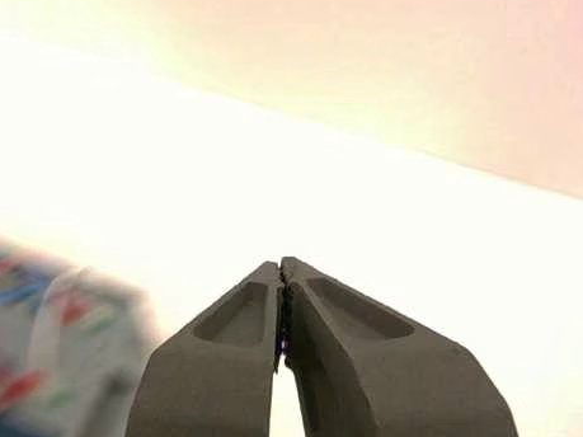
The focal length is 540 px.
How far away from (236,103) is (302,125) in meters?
0.09

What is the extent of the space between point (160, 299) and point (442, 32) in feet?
1.19

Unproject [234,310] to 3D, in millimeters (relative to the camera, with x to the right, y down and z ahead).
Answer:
(-11, 17, 102)

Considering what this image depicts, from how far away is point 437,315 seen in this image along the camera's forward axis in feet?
1.66

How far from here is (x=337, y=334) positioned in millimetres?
92

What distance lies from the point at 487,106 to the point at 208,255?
0.32 m

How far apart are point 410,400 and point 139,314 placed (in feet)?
1.18

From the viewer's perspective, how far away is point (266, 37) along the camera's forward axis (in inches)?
22.47

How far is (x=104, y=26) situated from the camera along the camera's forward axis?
24.35 inches

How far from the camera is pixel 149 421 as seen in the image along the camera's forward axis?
0.07 m

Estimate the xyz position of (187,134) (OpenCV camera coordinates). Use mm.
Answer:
(-123, -99, 621)

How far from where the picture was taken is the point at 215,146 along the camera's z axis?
61.2 cm

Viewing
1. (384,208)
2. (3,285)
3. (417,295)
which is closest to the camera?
(3,285)

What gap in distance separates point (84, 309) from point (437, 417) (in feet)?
1.23

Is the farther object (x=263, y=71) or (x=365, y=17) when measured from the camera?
(x=263, y=71)

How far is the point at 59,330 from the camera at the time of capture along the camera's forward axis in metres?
0.39

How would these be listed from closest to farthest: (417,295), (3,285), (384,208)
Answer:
1. (3,285)
2. (417,295)
3. (384,208)

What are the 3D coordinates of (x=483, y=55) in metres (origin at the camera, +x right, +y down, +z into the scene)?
(0.184, -0.158, 0.525)

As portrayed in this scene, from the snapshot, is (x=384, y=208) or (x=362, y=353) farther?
(x=384, y=208)

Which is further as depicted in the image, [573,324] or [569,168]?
[569,168]

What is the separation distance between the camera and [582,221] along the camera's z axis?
603 mm

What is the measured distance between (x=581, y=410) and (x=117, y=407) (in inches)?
14.33

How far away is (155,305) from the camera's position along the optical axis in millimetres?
477
